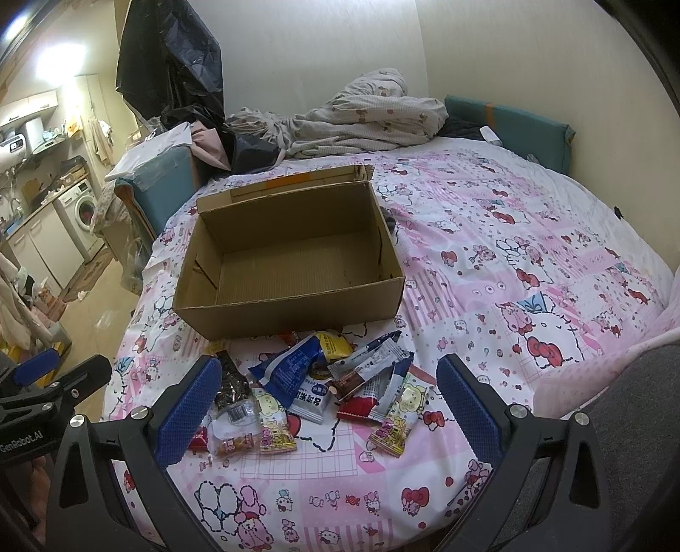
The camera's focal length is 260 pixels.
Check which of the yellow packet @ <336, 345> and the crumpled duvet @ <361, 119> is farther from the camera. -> Probably the crumpled duvet.
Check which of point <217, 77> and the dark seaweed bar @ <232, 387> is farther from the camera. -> Probably point <217, 77>.
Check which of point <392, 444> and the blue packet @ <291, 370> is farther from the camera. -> Probably the blue packet @ <291, 370>.
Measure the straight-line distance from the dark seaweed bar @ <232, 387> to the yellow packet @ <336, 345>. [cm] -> Straight line: 13.9 centimetres.
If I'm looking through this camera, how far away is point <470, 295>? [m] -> Point <470, 295> sits about 0.336 metres away.
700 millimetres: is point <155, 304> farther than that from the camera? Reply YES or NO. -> NO
